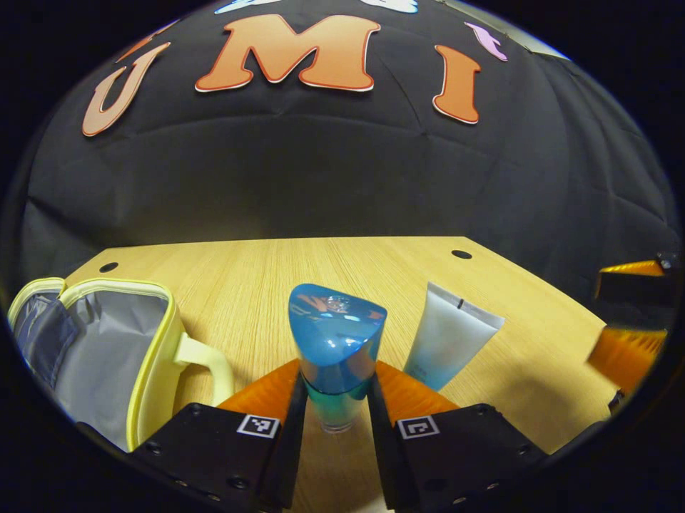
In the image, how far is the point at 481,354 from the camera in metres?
0.229

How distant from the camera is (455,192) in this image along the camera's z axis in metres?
0.591

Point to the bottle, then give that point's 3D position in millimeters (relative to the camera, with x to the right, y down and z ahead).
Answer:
(335, 356), at (-2, 43, 78)

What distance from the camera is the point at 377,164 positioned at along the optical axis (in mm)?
491

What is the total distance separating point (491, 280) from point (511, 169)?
1.621ft

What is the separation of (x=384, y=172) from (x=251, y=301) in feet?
1.415

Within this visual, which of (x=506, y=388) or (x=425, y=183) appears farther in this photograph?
(x=425, y=183)

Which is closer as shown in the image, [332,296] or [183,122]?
[332,296]

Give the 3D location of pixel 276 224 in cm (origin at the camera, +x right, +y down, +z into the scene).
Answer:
(-15.7, -8.8, 52.3)

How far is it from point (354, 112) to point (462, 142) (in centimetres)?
31.4

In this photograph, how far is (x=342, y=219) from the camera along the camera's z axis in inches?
22.08

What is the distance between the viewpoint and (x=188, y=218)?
0.448 metres

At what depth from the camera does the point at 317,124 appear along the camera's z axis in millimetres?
407

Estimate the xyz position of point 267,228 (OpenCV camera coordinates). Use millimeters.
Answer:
(-180, -77, 523)

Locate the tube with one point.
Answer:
[451,335]

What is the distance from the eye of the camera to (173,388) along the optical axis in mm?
130

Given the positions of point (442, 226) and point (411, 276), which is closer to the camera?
point (411, 276)

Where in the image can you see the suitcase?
(96, 349)

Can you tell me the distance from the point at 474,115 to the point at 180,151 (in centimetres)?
74.0

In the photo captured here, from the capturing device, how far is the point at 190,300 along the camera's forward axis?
0.296 m

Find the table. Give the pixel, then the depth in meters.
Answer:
(311, 271), 0.413 meters
